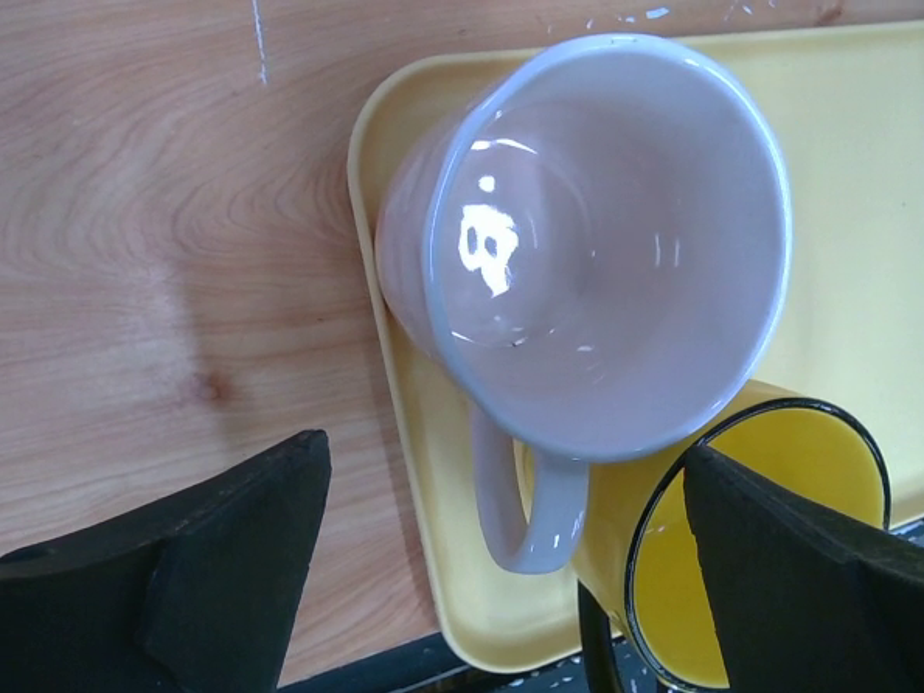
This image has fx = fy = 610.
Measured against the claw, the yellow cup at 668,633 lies right.
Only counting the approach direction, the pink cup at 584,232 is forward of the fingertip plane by 9 cm.
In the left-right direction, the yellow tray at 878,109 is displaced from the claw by 15 cm right.
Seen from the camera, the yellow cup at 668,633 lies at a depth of 18 cm.
